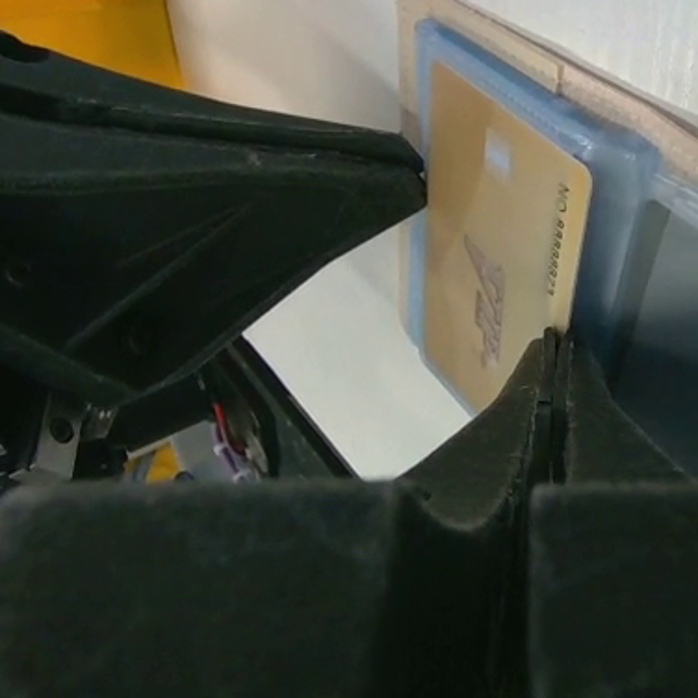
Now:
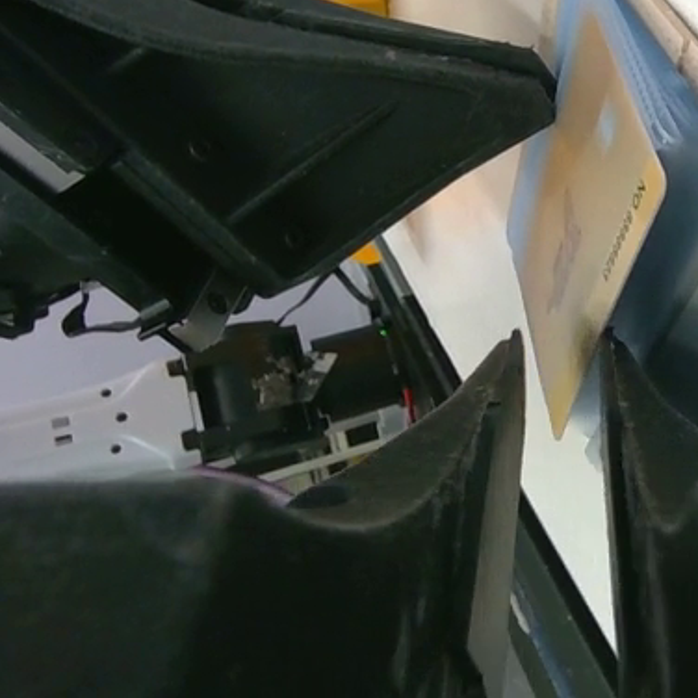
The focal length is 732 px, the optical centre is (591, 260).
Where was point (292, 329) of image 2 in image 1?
hidden
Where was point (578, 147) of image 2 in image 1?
[460, 203]
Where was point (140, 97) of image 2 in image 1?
moved
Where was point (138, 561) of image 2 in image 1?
on the gripper
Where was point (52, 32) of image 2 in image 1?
moved
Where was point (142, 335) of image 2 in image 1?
out of view
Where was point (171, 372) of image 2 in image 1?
out of view
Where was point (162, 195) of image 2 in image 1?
moved
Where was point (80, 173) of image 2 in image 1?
moved
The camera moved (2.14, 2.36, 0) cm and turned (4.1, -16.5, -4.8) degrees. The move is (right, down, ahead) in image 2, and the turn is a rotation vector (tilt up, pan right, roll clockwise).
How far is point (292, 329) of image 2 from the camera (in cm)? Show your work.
Same point in image 1: hidden, so can't triangulate
Estimated depth ≈ 49.9 cm
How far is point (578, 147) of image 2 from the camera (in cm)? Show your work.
Same point in image 1: (460, 203)
Lens distortion: small
With the camera's turn undone = (460, 203) rotated by (-4.1, 16.5, 4.8) degrees = (675, 254)
Parallax in y = 254 - 147 = 107 px
Pixels from centre = 254 - 260 = -6 px
Depth = (focal length · move down - pixels from centre · move ahead) / parallax = (732 · 2.36 - (-6) · 0) / 107 = (1727.52 - 0) / 107 = 1727.52 / 107 = 16.1 cm
